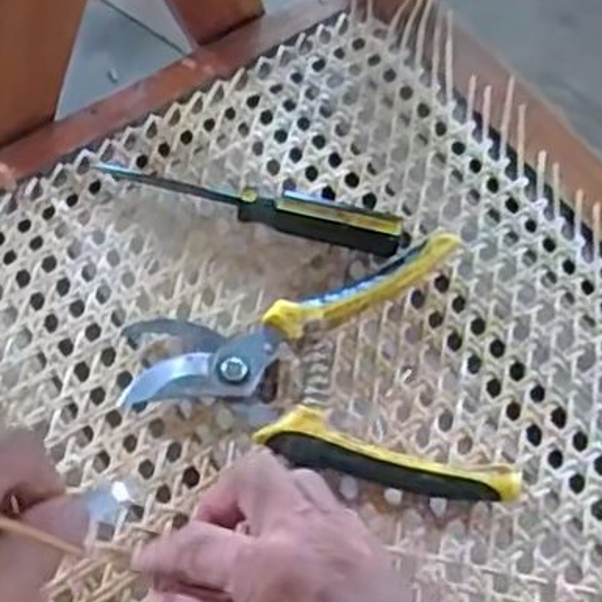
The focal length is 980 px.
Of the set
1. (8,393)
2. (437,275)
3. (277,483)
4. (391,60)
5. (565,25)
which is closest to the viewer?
(277,483)

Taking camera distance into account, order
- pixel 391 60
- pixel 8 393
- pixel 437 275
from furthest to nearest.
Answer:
pixel 391 60 → pixel 437 275 → pixel 8 393

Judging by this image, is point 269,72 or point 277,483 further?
point 269,72

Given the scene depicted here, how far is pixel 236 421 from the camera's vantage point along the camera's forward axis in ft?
1.553

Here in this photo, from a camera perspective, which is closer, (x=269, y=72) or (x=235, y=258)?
(x=235, y=258)

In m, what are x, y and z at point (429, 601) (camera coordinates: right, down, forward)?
(0.057, 0.134, 0.448)

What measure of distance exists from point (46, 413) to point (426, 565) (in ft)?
0.629

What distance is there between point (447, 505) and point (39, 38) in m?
0.304

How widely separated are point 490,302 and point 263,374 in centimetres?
12.8

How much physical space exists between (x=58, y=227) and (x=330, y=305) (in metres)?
0.151

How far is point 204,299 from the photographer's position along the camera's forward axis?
0.501 metres

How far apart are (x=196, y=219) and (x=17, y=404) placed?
0.440ft

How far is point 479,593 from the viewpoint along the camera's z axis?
1.482ft

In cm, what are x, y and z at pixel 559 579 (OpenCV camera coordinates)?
(11.6, 12.6, 45.9)

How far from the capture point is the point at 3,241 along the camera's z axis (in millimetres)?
504

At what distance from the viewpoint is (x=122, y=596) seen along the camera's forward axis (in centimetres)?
43.5

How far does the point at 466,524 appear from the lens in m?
0.464

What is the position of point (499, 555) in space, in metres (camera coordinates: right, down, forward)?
(0.090, 0.116, 0.460)

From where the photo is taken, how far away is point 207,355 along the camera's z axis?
477 millimetres

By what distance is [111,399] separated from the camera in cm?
47.4

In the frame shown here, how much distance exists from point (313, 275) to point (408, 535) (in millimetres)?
138

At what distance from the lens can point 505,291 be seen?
1.717 ft

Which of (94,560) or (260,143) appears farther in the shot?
(260,143)
